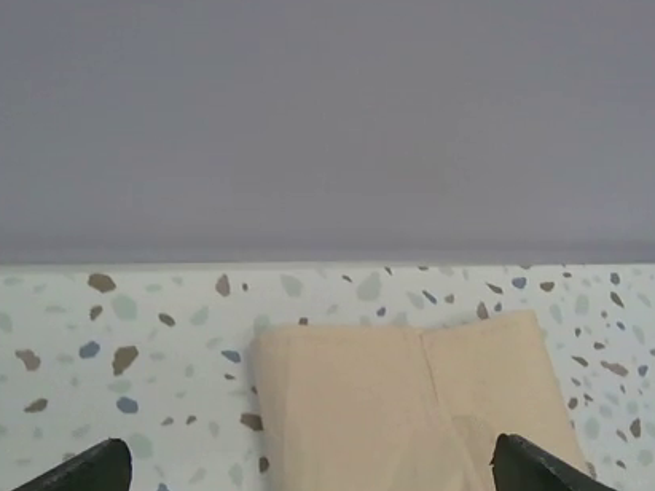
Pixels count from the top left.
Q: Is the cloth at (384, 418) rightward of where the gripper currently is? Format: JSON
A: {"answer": true}
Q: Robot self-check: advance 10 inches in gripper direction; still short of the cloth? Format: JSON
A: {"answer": false}
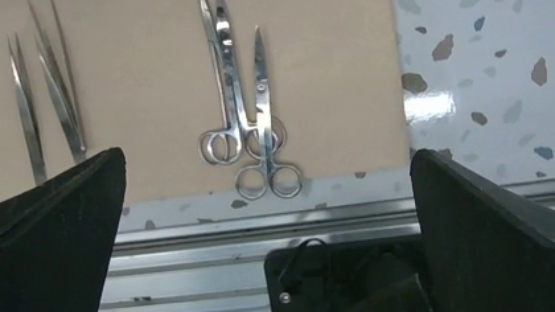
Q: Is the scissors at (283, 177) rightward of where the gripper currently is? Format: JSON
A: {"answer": true}
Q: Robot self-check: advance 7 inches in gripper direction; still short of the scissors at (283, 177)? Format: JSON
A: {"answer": false}
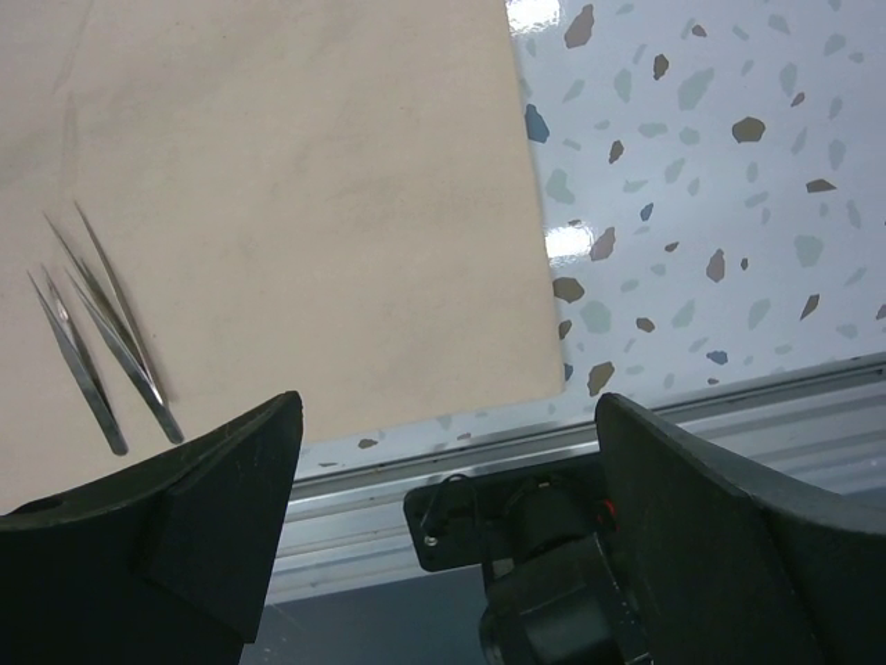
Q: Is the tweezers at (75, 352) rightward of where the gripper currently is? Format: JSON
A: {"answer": false}
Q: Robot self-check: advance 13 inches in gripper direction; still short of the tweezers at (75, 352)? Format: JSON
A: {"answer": false}
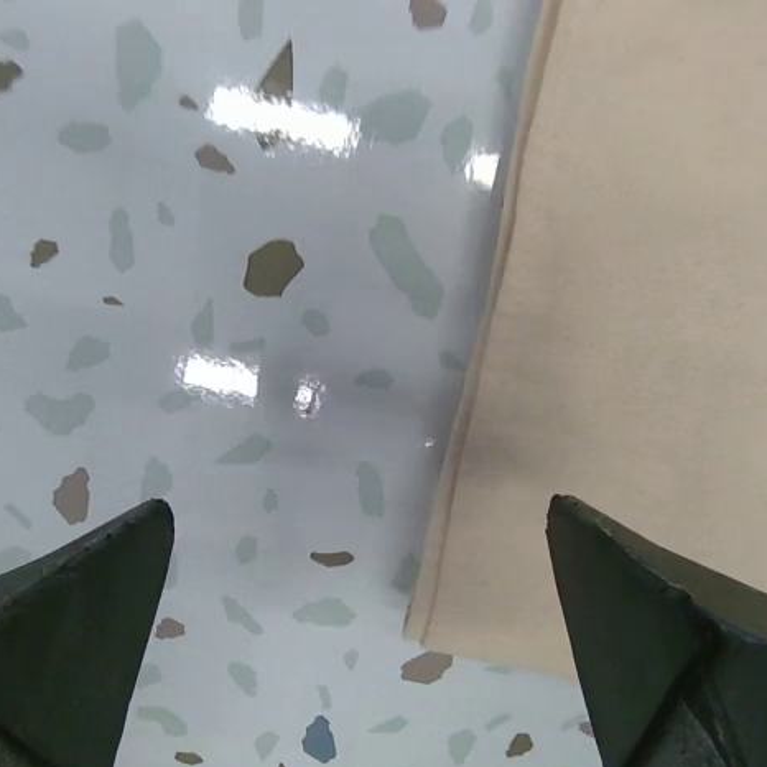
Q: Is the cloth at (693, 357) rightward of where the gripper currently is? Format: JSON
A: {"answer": true}
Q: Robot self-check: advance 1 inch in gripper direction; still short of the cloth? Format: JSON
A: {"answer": true}
